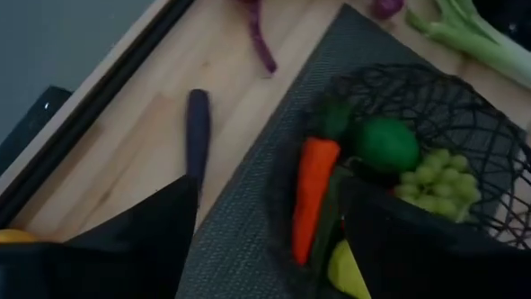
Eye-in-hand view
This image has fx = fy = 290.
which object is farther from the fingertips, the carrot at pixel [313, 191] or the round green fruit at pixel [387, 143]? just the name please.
The round green fruit
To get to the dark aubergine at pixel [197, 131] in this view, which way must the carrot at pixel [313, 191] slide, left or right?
Left
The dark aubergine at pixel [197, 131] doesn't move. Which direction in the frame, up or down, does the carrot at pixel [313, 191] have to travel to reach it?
Up
